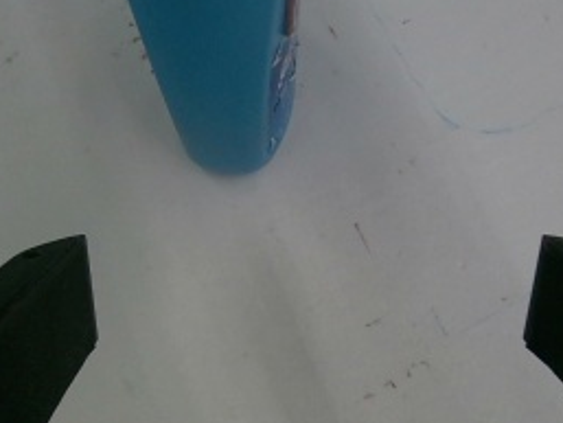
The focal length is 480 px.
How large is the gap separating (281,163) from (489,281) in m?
0.11

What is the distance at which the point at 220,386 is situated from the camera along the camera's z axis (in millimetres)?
207

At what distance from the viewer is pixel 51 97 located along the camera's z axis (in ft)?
0.77

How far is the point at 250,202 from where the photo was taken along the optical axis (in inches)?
8.91

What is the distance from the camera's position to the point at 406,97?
9.55 inches

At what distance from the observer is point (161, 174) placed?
0.746 ft

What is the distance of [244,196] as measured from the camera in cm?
22.7

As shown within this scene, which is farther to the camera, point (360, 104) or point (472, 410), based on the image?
point (360, 104)

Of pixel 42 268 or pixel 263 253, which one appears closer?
pixel 42 268

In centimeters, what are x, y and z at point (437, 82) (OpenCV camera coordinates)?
(7.8, -6.5, 24.5)

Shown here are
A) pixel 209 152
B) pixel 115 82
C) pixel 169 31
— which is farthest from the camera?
pixel 115 82

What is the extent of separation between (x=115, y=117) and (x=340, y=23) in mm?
125

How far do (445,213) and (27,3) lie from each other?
23.7cm

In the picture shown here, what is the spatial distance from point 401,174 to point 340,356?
9.1 centimetres

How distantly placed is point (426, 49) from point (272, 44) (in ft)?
0.48

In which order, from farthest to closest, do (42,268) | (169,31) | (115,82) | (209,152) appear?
(115,82), (209,152), (169,31), (42,268)

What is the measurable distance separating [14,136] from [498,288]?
0.794 feet

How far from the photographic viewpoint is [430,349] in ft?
0.70

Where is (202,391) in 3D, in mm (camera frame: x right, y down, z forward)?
(-35, 79, 206)

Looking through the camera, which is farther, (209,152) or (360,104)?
(360,104)

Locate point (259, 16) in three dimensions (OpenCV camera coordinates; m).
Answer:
(-0.005, -0.048, 0.118)

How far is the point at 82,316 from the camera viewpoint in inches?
3.46

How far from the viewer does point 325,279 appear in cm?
22.0
